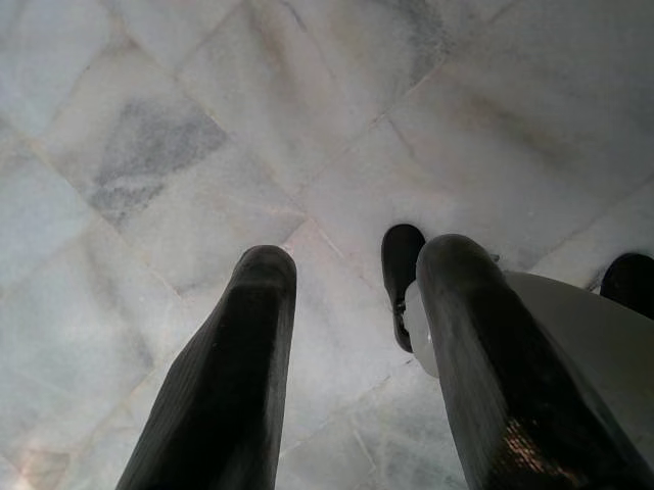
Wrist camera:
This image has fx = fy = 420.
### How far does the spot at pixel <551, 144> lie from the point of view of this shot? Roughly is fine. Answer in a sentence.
The spot at pixel <551, 144> lies at roughly 0.60 metres from the camera.

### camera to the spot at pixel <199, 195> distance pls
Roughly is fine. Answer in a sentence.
The spot at pixel <199, 195> is at a depth of 0.66 metres.

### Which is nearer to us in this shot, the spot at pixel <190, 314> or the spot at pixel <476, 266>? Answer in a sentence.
When the spot at pixel <190, 314> and the spot at pixel <476, 266> are compared by distance to the camera, the closer is the spot at pixel <476, 266>.

